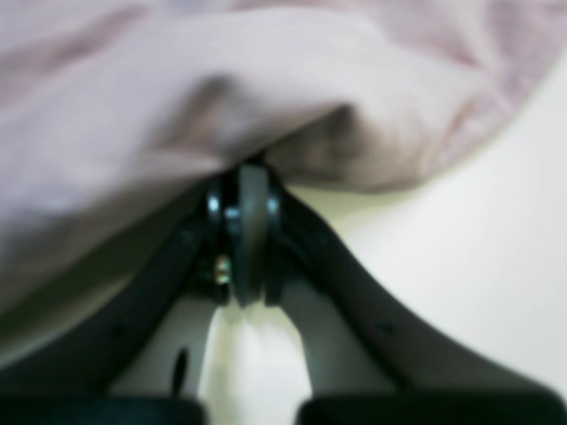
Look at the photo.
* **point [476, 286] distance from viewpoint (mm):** 144
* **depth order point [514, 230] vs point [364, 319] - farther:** point [514, 230]
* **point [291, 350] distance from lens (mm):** 135
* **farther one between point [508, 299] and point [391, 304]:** point [508, 299]
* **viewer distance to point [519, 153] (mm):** 145
